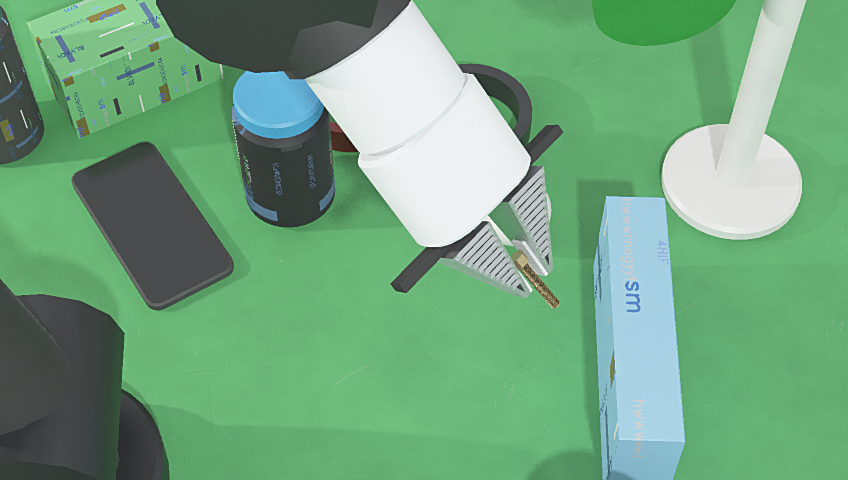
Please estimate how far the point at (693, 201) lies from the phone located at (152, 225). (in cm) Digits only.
41
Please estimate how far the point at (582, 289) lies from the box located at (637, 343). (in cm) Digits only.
13
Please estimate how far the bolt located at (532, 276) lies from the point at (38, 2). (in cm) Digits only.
62
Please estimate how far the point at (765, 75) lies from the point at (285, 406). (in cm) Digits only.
40
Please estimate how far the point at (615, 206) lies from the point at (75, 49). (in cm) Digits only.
43
